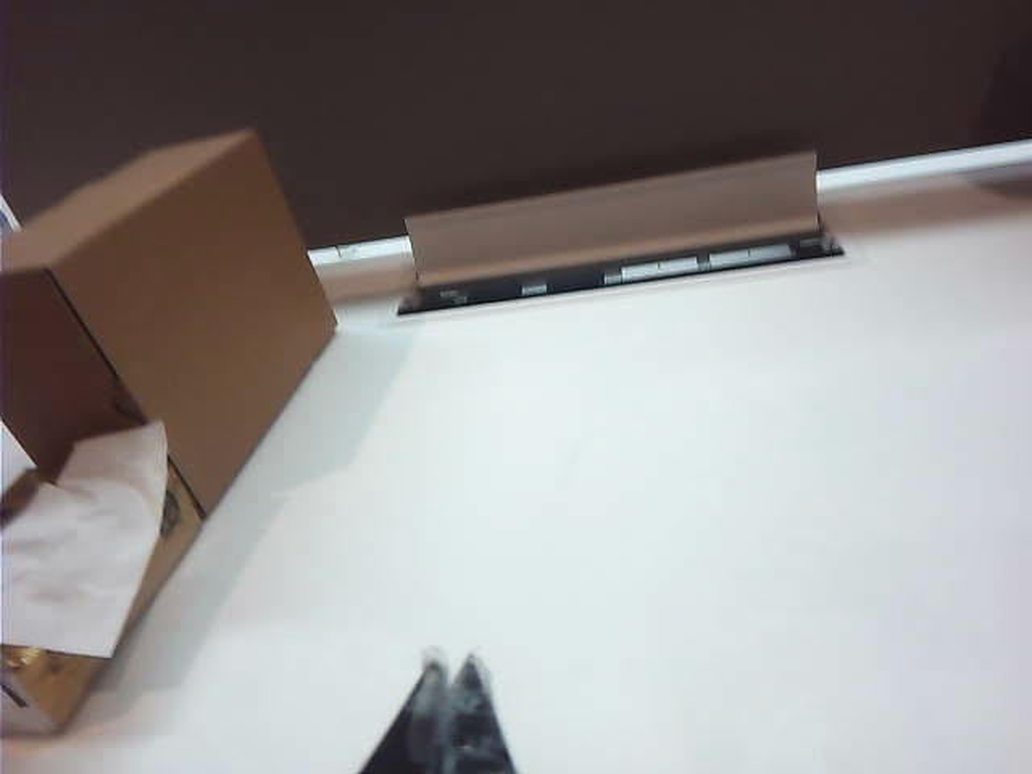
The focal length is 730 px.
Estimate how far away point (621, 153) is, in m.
0.676
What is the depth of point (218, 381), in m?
0.470
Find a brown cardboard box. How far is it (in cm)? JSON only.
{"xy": [163, 297], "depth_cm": 43.0}
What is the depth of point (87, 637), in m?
0.328
